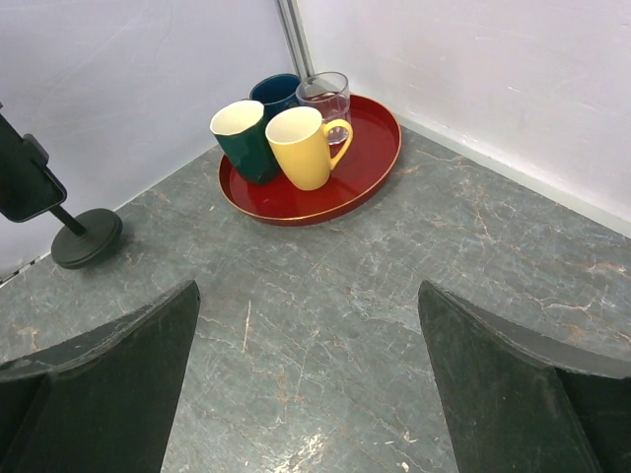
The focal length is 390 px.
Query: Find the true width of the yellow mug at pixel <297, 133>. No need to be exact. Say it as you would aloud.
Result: eleven centimetres
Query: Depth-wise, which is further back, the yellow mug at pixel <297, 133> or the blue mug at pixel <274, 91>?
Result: the blue mug
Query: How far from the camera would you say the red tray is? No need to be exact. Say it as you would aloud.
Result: fifty-nine centimetres
